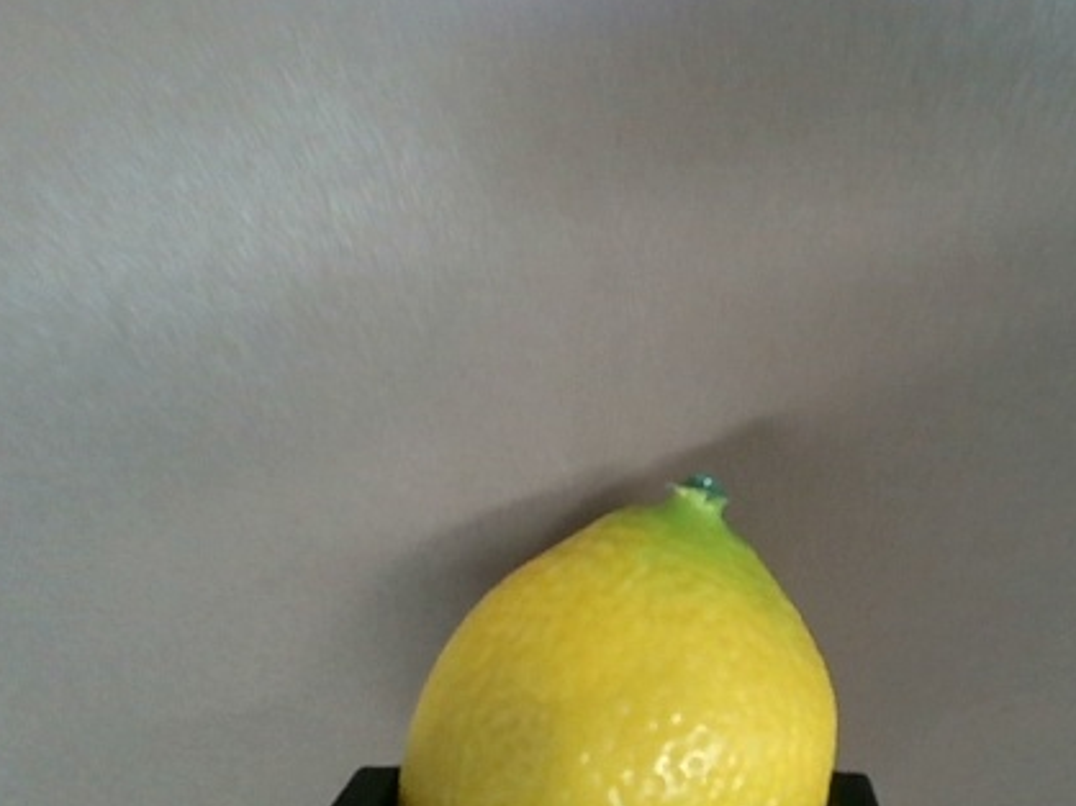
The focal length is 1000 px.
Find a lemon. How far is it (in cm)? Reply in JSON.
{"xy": [622, 753], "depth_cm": 12.7}
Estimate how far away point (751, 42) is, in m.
0.150
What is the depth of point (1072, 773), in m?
0.188
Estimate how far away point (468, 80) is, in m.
0.150
